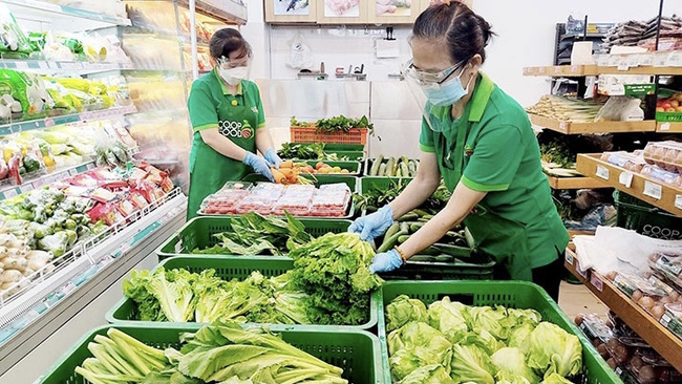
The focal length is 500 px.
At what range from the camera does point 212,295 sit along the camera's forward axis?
1.73 meters

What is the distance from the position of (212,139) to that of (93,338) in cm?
211

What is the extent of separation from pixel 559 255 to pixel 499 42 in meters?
6.05

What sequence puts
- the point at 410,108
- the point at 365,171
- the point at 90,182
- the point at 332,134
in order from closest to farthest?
1. the point at 90,182
2. the point at 365,171
3. the point at 332,134
4. the point at 410,108

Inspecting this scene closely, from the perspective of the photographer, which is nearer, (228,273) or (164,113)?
(228,273)

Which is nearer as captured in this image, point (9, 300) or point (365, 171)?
point (9, 300)

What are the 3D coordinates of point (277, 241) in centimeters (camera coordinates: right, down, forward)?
(-30, 23, 236)

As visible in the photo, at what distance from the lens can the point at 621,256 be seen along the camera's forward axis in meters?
2.50

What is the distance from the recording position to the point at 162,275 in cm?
179

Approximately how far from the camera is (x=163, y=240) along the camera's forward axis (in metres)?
3.53

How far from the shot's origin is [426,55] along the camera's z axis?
186cm

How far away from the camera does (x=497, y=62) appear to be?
24.8 ft

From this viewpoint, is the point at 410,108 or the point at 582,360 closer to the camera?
the point at 582,360

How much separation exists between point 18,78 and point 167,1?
139 centimetres

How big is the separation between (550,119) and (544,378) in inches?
152

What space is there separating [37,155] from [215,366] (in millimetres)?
2336

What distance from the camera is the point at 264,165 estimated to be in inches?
138

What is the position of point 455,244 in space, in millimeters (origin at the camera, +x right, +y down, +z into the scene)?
(519, 239, 2273)

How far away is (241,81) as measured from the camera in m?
3.67

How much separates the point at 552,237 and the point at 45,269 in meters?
2.34

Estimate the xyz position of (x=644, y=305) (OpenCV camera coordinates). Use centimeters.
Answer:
(129, 48, 213)

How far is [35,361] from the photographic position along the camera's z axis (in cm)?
220

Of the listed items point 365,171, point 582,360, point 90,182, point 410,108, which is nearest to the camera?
point 582,360
